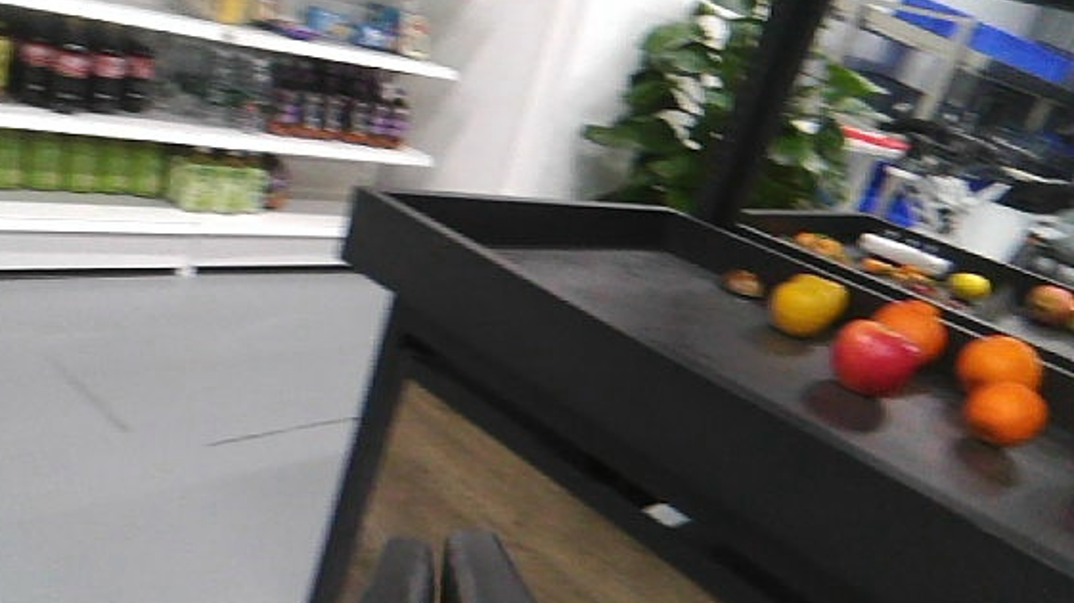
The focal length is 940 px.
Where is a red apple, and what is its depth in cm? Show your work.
Position in the image: (875, 358)
Edges: (858, 391), (889, 329)
Span in the image = √((889 − 858)² + (391 − 329)²) = 69 px
Actual span ≈ 8.4 cm
Distance = focal length × actual span / span in the image = 940 × 8.4 / 69 = 114.4 cm
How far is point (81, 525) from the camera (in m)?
1.652
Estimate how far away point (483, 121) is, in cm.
339.0
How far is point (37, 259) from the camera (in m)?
2.571
